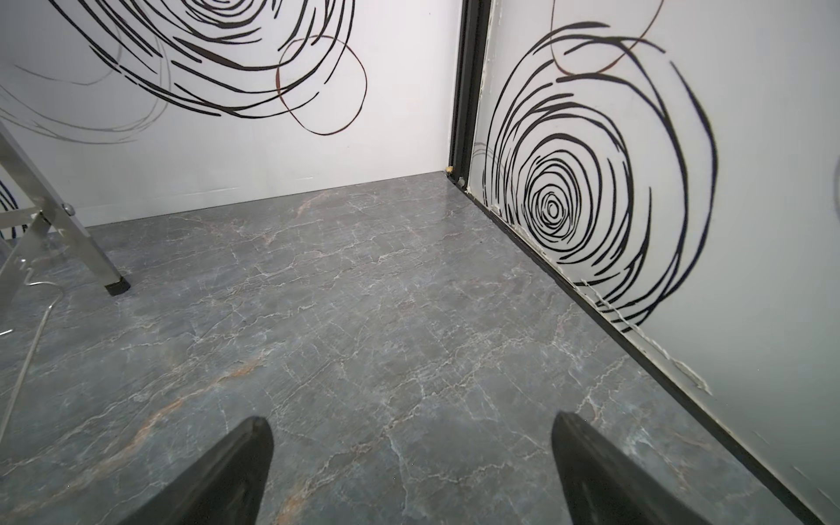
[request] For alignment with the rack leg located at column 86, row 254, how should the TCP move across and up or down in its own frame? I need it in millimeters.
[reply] Left by 277 millimeters, down by 21 millimeters
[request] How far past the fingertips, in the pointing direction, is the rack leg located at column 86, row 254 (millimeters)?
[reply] About 169 millimeters
